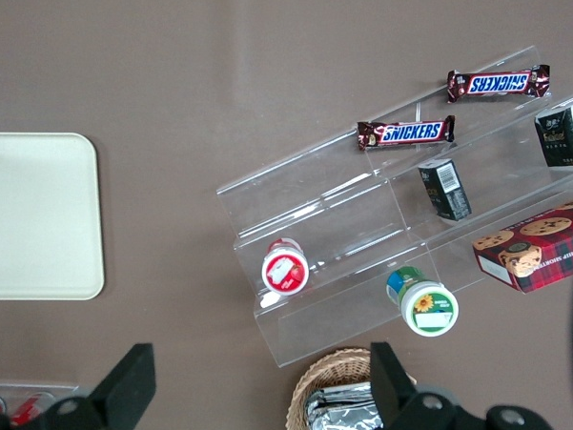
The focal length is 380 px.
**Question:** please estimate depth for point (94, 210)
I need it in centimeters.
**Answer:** 58.7

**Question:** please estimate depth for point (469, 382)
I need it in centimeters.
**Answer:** 62.1

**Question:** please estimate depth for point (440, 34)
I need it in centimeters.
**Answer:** 55.5

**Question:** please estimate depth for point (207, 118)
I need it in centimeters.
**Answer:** 57.0

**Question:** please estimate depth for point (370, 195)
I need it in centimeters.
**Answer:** 58.3

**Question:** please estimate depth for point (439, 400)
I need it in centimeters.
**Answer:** 10.0

